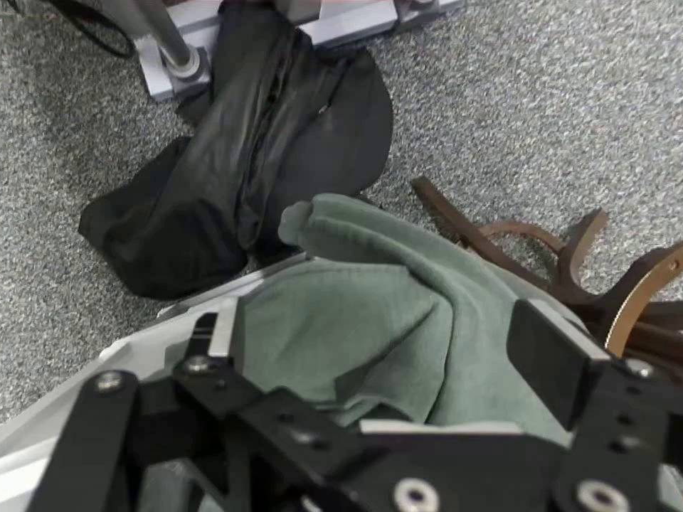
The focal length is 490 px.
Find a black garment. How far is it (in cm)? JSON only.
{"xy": [259, 163], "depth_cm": 80.6}
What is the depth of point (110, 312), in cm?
102.0
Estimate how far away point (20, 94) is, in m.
0.991
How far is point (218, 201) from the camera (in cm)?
78.2
